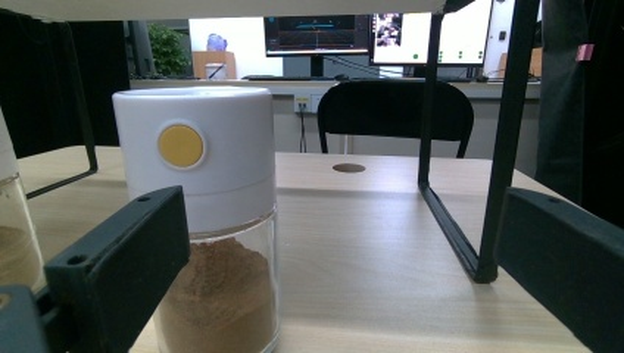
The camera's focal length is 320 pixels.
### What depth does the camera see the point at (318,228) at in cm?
approx. 29.7 cm

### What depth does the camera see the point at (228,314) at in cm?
approx. 13.2 cm

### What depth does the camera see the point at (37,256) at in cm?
approx. 19.9 cm

